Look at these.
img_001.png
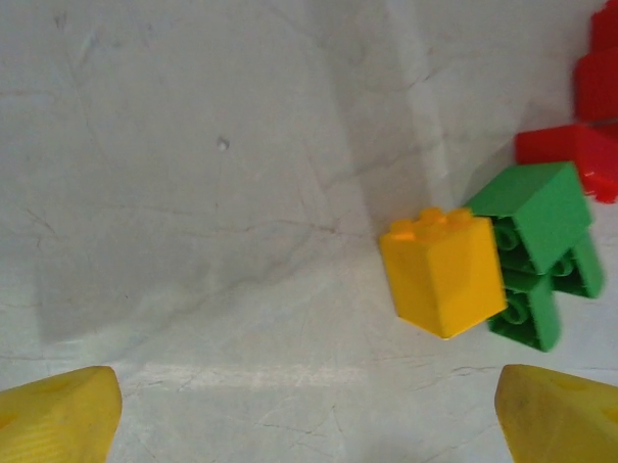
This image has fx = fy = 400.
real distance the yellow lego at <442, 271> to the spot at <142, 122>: 11.7 cm.
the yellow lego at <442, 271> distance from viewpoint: 14.6 cm.
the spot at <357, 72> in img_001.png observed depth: 16.1 cm.
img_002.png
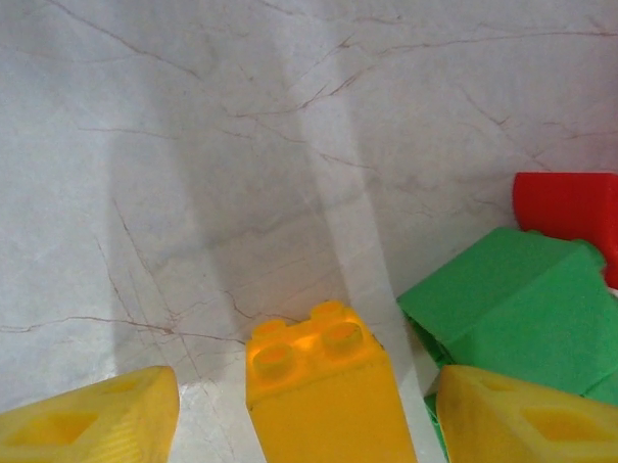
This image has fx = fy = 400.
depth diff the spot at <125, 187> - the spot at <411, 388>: -2.1 cm.
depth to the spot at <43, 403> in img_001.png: 7.1 cm.
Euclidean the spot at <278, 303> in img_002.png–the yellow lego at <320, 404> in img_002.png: 3.4 cm.
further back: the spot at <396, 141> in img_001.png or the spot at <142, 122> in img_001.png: The spot at <396, 141> in img_001.png.
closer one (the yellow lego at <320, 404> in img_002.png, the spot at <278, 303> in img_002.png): The yellow lego at <320, 404> in img_002.png.
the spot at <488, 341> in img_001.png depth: 20.1 cm.
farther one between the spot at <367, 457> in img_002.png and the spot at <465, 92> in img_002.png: The spot at <465, 92> in img_002.png.
